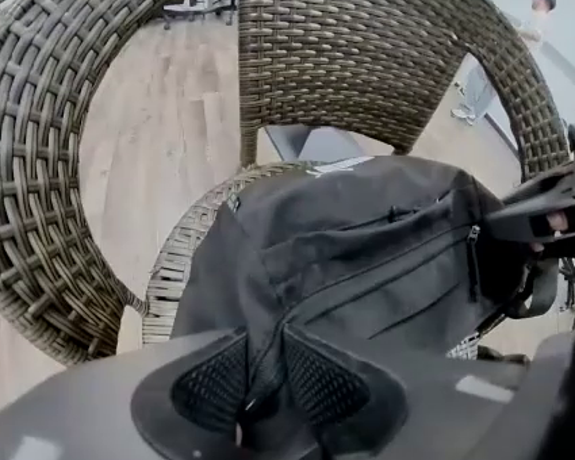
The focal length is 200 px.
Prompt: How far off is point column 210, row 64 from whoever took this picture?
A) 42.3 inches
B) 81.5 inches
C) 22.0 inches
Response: A

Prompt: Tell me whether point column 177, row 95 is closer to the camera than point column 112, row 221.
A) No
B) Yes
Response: A

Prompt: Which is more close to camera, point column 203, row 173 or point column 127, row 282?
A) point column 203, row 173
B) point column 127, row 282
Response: B

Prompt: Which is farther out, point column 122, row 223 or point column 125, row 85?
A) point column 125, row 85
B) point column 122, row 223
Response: A

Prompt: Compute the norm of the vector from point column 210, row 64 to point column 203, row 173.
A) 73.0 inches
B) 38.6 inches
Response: B

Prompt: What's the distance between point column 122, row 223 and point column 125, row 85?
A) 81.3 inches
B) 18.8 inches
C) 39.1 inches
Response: C

